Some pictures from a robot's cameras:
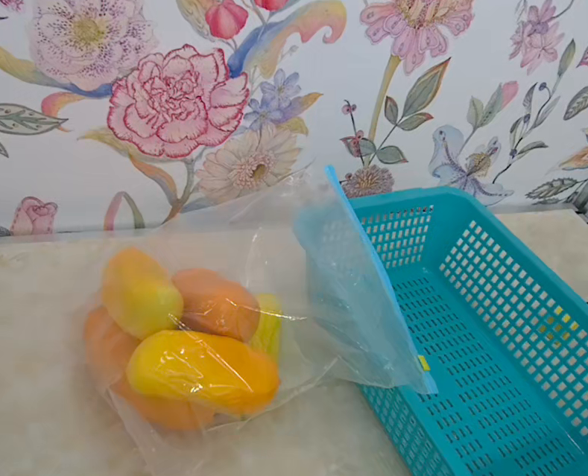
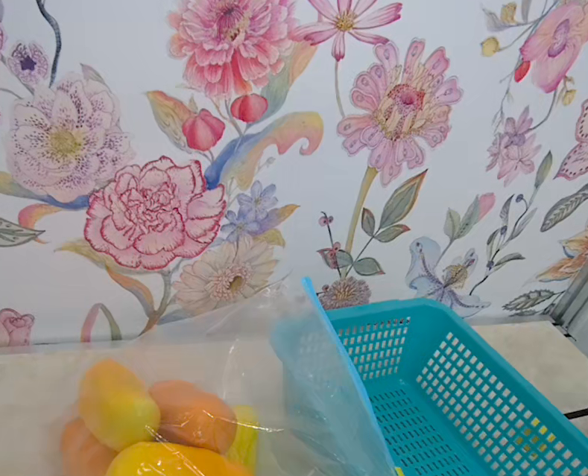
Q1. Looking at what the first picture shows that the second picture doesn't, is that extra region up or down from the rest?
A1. Down

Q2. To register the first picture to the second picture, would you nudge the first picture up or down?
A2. Down

